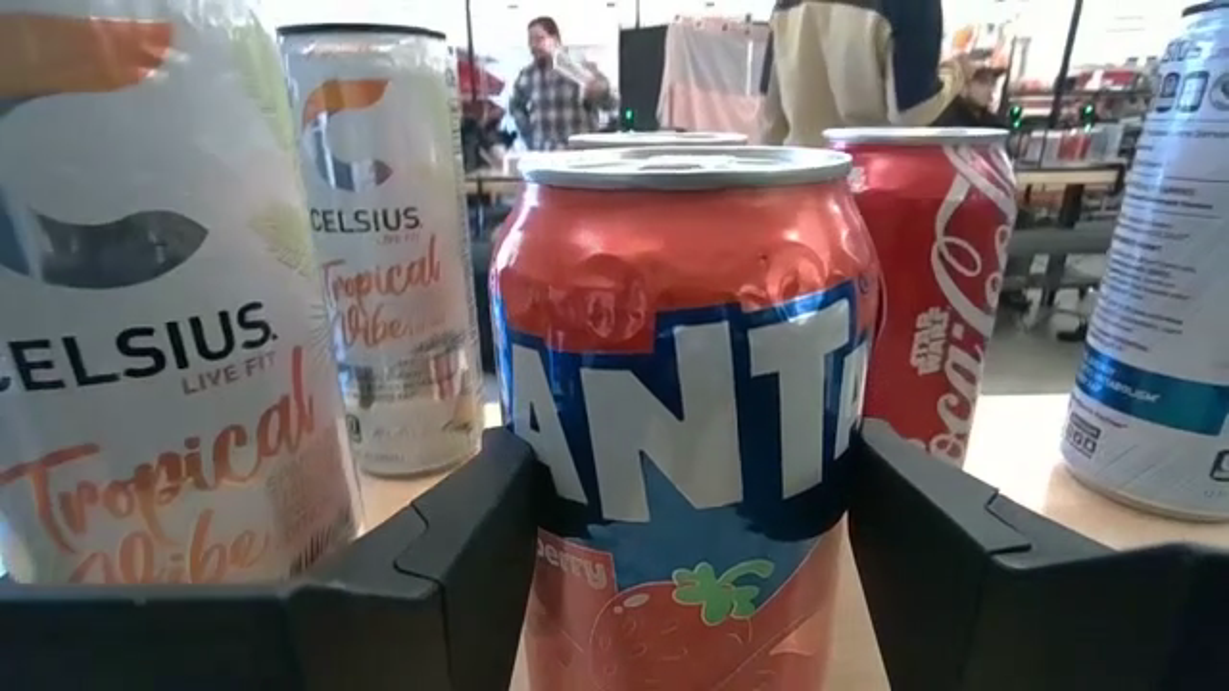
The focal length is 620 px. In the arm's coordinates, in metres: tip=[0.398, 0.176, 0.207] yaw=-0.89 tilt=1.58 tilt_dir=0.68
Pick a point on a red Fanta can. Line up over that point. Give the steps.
Red Fanta can: pixel (682, 405)
Spot straight below the gripper: (676, 459)
Gap right in the image ~ -0.002 m
Gap up in the image ~ -0.022 m, ignoring height (the point only appears above the landing spot because of the viewpoint)
Image right, in the arm's axes = (cos(yaw), sin(yaw)) = (cos(-0.89), sin(-0.89)) = (0.629, -0.777)
Image up, in the arm's axes = (-sin(yaw), cos(yaw)) = (0.777, 0.629)
Move = gap right * image right + gap up * image up = -0.002 * (0.629, -0.777) + (-0.022) * (0.777, 0.629) = (-0.018, -0.012) m
Target = tip + move = (0.398, 0.176) + (-0.018, -0.012) = (0.380, 0.164) m
Length of the move = sqrt((-0.018)**2 + (-0.012)**2) = 0.022 m
Already lined up (within 0.02 m)? 0.022 >= 0.02, so no
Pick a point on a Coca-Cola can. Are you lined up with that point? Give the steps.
Coca-Cola can: pixel (941, 288)
Spot straight below the gripper: (676, 459)
Gap right in the image ~ 0.085 m
Gap up in the image ~ 0.082 m
Image right, in the arm's axes = (cos(yaw), sin(yaw)) = (cos(-0.89), sin(-0.89)) = (0.629, -0.777)
Image up, in the arm's axes = (-sin(yaw), cos(yaw)) = (0.777, 0.629)
Move = gap right * image right + gap up * image up = 0.085 * (0.629, -0.777) + 0.082 * (0.777, 0.629) = (0.117, -0.014) m
Target = tip + move = (0.398, 0.176) + (0.117, -0.014) = (0.515, 0.162) m
Length of the move = sqrt(0.117**2 + (-0.014)**2) = 0.118 m
Lined up (within 0.02 m)? 0.118 >= 0.02, so no
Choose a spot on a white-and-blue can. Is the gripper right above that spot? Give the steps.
White-and-blue can: pixel (1162, 271)
Spot straight below the gripper: (676, 459)
Gap right in the image ~ 0.157 m
Gap up in the image ~ 0.090 m
Image right, in the arm's axes = (cos(yaw), sin(yaw)) = (cos(-0.89), sin(-0.89)) = (0.629, -0.777)
Image up, in the arm's axes = (-sin(yaw), cos(yaw)) = (0.777, 0.629)
Move = gap right * image right + gap up * image up = 0.157 * (0.629, -0.777) + 0.090 * (0.777, 0.629) = (0.169, -0.065) m
Target = tip + move = (0.398, 0.176) + (0.169, -0.065) = (0.567, 0.111) m
Length of the move = sqrt(0.169**2 + (-0.065)**2) = 0.181 m
Lined up (within 0.02 m)? 0.181 >= 0.02, so no
